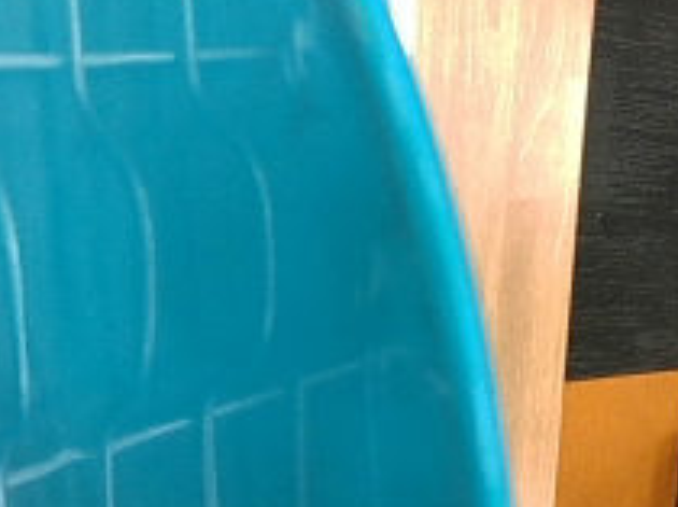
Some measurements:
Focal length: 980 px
The point at [476, 98] is how far from the camera?
Answer: Approximately 33.9 centimeters
How far would I have to move to get from the point at [669, 150] to the point at [647, 495] in a straight line?
Answer: Approximately 53.3 centimeters
Does the point at [573, 140] fall at a range of less than 54 centimeters from the camera? (Y/N)
Answer: Y
Depth reading at the point at [669, 150]?
Answer: Approximately 143.2 centimeters
What's the depth of the point at [521, 137] in this frame?
Answer: Approximately 35.3 centimeters
